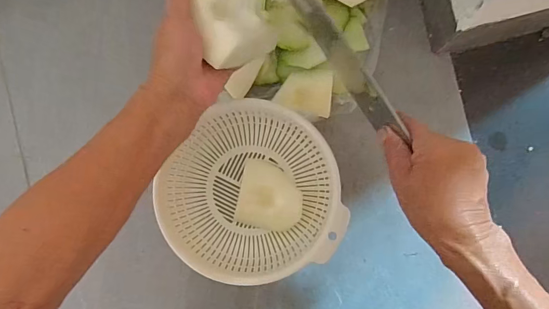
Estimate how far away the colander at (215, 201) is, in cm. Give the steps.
Edges: (153, 211), (349, 211)
Physical span ≈ 24.2 cm
Apparent span = 349 − 153 = 196 px
Focal length ≈ 370 px
Distance from the camera = focal length × physical span ÷ apparent span = 370 × 24.2 ÷ 196 = 45.7 cm
